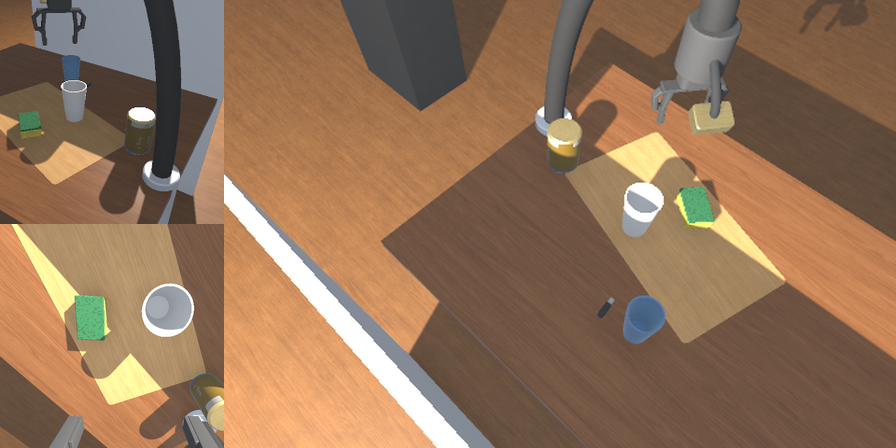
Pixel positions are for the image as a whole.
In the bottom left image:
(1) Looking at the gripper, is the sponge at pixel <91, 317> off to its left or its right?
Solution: left
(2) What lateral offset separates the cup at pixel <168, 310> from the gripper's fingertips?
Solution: 7.4 centimeters to the right
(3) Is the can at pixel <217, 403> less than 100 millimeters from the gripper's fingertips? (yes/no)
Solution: no
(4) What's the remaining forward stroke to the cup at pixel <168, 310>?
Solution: approximately 25.8 centimeters
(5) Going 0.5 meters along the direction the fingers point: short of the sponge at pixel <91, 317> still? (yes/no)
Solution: no
